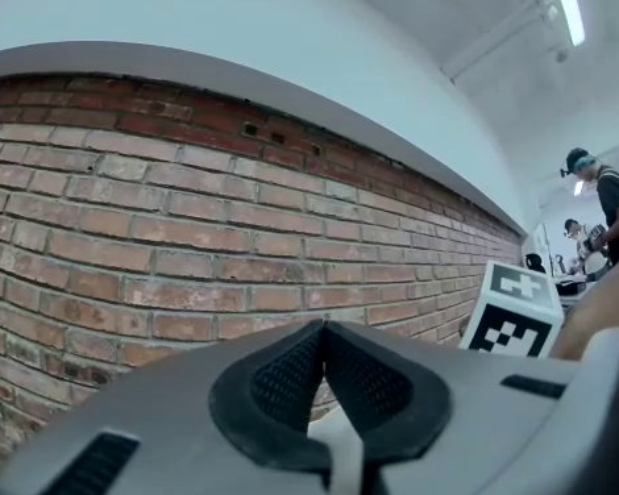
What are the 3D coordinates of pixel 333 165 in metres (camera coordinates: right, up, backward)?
(0.073, 0.251, -0.569)

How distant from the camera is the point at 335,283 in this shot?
1.647 ft

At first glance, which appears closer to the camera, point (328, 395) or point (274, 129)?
point (328, 395)

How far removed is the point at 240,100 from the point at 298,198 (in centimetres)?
32.2

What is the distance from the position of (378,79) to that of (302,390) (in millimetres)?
884

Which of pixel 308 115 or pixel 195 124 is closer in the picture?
pixel 195 124

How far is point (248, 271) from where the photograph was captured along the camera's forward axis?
0.413m

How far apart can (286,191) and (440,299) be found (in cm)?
72.4

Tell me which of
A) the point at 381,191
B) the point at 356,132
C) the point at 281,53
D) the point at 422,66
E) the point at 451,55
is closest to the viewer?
the point at 281,53

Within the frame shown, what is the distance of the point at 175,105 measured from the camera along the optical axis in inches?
14.86

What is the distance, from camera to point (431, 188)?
82.0cm

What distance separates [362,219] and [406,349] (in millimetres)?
542

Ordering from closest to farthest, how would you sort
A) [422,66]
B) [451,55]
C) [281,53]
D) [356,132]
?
[281,53], [356,132], [422,66], [451,55]

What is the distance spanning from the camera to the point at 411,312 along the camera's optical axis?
616mm

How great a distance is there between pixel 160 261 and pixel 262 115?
1.487 ft

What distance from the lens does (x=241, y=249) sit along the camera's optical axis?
16.30 inches

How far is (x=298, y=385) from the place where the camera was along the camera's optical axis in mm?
82

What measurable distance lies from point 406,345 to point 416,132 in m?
0.777

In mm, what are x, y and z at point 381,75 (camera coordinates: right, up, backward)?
(280, 679, -588)

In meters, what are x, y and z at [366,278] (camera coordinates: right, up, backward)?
(0.162, -0.090, -0.552)

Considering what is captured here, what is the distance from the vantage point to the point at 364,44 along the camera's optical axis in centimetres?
60.9

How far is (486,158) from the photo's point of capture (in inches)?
44.16

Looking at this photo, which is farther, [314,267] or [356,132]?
[356,132]
